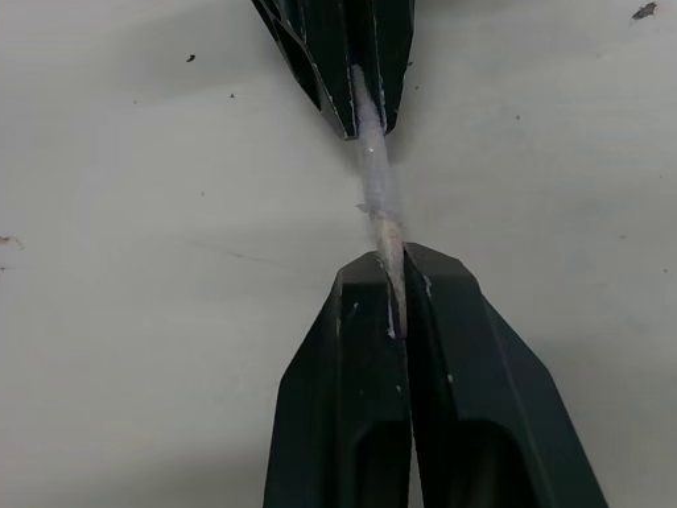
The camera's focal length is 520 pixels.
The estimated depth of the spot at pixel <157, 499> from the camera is 3.5 inches.
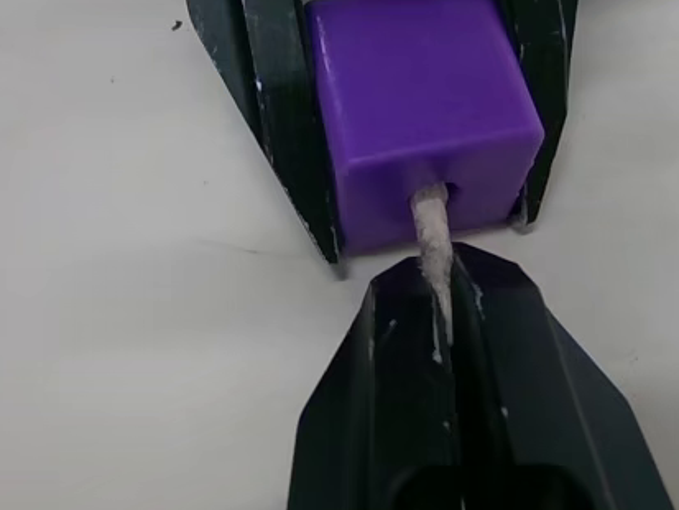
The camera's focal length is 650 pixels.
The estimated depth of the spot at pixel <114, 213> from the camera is 4.3 inches.
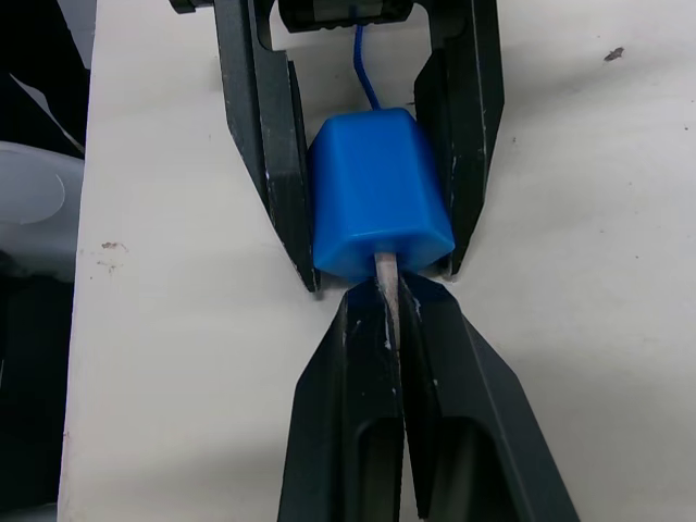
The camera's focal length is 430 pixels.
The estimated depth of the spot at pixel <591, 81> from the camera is 4.7 inches.
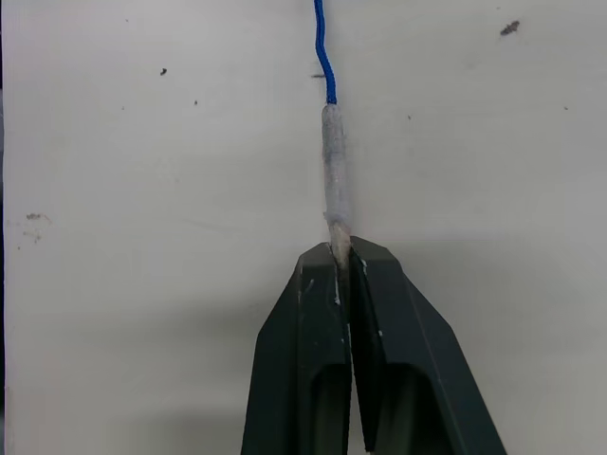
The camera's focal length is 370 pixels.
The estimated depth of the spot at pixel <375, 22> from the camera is 4.4 inches.
